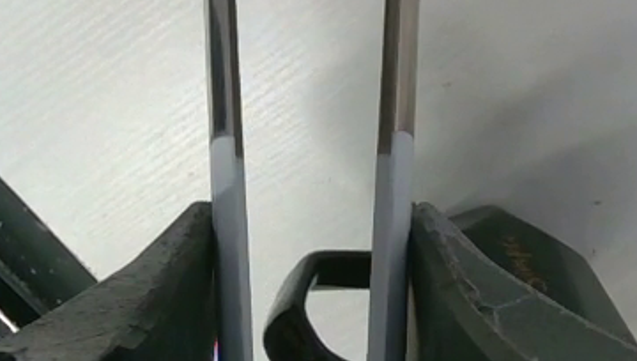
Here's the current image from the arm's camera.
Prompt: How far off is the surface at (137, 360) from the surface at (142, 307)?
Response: 16 mm

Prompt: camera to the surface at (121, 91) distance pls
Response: I'd estimate 259 mm.

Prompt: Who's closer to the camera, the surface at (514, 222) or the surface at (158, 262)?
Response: The surface at (158, 262) is closest.

